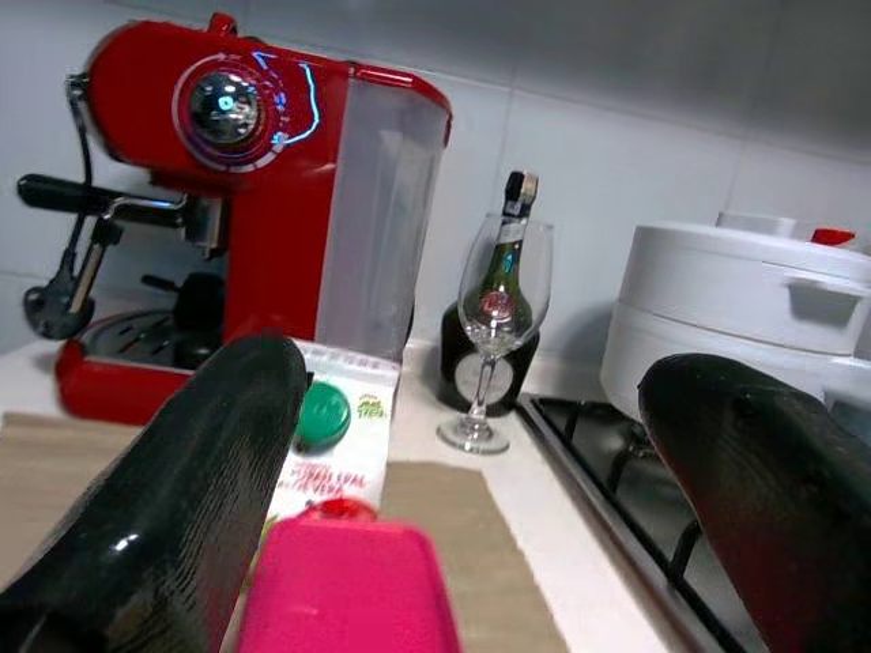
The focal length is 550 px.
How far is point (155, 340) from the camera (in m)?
0.464
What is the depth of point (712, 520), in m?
0.081
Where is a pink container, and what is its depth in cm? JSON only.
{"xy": [343, 585], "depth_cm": 18.6}
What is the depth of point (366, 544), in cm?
20.6
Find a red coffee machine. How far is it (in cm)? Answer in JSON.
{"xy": [297, 157], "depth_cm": 37.0}
